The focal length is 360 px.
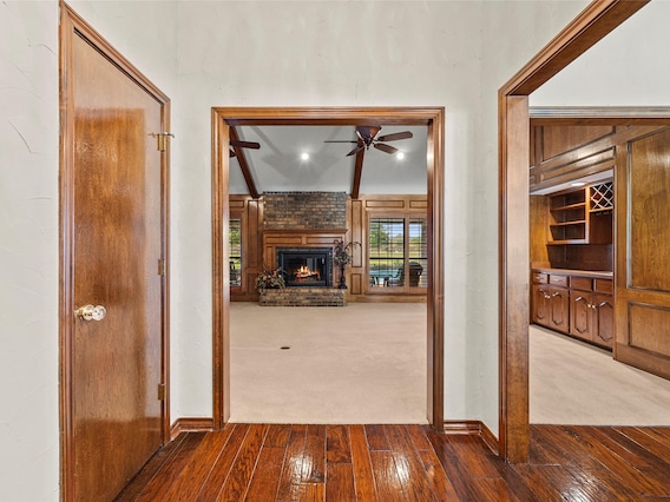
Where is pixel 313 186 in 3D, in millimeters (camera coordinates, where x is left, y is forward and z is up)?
(492, 7885, 1423)

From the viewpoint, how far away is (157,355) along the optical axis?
2.04m

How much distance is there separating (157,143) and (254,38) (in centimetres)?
93

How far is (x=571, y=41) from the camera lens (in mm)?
1513

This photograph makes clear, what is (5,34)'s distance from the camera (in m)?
1.08

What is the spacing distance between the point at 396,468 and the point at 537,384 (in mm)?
1875

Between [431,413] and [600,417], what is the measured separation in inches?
49.2

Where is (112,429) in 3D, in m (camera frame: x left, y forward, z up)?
(1.03, 1.63, -0.83)

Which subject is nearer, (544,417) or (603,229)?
(544,417)

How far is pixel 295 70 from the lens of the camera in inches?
89.7

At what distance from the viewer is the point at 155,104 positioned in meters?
2.02

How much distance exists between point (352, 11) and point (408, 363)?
309cm

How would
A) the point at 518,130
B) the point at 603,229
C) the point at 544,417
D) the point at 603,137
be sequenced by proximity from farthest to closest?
1. the point at 603,229
2. the point at 603,137
3. the point at 544,417
4. the point at 518,130

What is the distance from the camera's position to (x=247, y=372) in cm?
334

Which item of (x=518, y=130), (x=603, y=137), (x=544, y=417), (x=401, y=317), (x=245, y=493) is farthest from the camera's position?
(x=401, y=317)

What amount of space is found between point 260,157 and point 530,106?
5.70m

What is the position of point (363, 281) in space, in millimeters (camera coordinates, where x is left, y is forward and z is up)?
(-637, 8010, -672)

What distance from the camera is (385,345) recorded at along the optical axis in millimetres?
4372

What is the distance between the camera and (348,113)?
2276 millimetres

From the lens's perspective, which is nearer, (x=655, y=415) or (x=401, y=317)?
(x=655, y=415)

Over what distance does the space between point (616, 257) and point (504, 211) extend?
2557mm

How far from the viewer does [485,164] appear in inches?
87.7

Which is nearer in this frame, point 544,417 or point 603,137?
point 544,417
